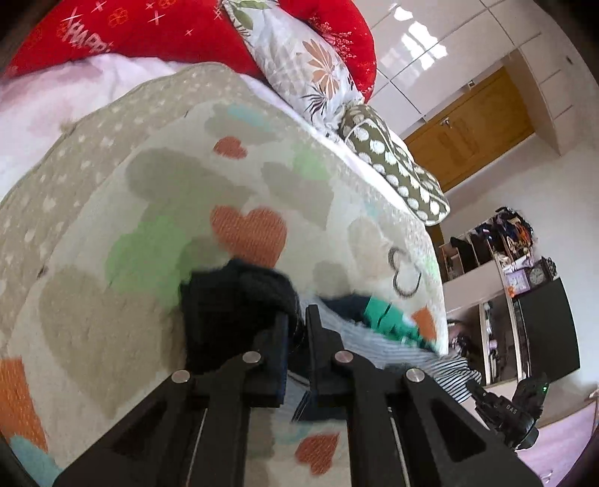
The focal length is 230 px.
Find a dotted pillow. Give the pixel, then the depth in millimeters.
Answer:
[393, 165], 526 millimeters

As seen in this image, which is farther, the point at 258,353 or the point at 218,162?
the point at 218,162

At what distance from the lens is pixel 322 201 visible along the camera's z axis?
0.342 metres

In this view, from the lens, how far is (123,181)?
17.5 centimetres

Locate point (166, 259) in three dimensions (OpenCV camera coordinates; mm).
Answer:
(-115, 7, 180)

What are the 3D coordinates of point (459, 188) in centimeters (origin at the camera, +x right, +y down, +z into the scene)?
(214.1, -82.7, 239.9)

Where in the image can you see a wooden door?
[471,124]

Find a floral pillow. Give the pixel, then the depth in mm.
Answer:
(307, 63), 367 mm

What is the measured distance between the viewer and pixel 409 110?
1498 millimetres

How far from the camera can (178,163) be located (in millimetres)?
223

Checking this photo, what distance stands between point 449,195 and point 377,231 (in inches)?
115.16

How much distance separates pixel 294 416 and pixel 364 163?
54.5cm

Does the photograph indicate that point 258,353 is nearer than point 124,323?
Yes

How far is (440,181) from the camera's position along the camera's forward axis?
246.6 cm

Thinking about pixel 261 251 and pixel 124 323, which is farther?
pixel 261 251

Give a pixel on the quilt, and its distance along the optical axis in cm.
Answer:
[112,318], 13.0 cm

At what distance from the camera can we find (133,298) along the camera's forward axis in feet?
0.486

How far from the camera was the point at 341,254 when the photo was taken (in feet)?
1.052

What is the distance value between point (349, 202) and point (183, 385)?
375 millimetres

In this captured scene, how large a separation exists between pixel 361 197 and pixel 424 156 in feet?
8.313

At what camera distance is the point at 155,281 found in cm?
16.6

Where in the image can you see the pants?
(232, 299)
